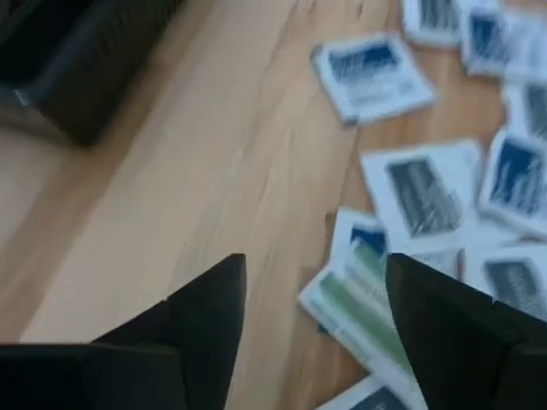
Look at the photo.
the point at (37, 49) depth estimate	19.7 centimetres.
the point at (368, 120) range from camera	17.3 centimetres.
depth to the point at (545, 193)	15.3 centimetres.
farther from lens, the point at (120, 74) or the point at (458, 260)	The point at (120, 74).
lens-to-point at (222, 85) distance	18.5 centimetres.
camera depth of the point at (539, 75)	18.1 centimetres.
